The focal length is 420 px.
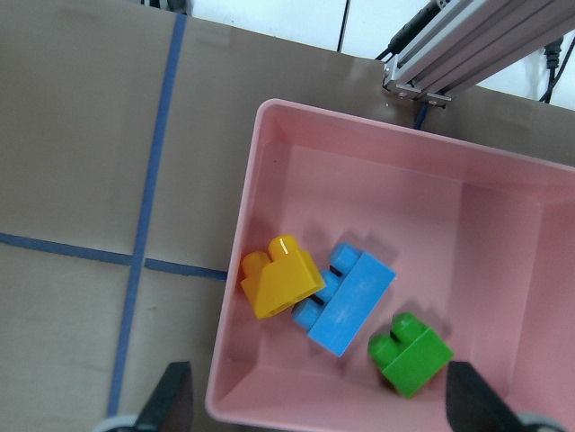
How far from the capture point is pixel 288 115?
0.332 m

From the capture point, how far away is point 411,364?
15.59 inches

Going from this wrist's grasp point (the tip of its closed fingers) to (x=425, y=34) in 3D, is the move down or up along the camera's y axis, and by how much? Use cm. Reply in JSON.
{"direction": "up", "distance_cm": 20.0}

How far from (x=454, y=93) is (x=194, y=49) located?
25.6cm

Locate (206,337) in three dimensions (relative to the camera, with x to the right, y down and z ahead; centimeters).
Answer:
(-8.7, 12.5, 42.6)

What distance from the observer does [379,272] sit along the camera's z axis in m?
0.397

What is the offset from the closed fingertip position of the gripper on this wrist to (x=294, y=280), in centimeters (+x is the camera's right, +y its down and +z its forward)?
(-0.9, -0.1, 20.6)

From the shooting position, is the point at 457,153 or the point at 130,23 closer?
the point at 457,153

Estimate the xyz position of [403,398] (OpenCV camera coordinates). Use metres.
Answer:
(0.109, 0.178, 0.404)

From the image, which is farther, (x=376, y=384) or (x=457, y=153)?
(x=376, y=384)

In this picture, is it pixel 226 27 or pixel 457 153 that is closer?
pixel 457 153

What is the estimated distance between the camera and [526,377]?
426 mm

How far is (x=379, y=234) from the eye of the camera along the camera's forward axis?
43.3 cm

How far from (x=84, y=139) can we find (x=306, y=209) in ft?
0.758

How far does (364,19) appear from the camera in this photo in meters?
0.493

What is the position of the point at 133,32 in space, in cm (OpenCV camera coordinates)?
(-15.6, -18.0, 40.9)

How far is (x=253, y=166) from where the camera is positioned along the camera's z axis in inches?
12.49

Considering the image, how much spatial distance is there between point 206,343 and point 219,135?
8.36 inches

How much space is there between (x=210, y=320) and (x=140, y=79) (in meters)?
0.251

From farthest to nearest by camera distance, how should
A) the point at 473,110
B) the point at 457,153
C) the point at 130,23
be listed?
the point at 473,110 → the point at 130,23 → the point at 457,153

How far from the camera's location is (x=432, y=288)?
0.440 m

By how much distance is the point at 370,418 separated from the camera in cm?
35.1

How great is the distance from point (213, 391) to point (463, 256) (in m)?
0.288

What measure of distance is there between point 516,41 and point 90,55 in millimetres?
374

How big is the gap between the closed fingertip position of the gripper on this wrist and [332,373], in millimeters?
295

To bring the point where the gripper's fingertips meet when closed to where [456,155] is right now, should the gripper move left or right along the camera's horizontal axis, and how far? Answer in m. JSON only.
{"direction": "right", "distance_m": 0.126}

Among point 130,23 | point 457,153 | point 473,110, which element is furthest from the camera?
point 473,110
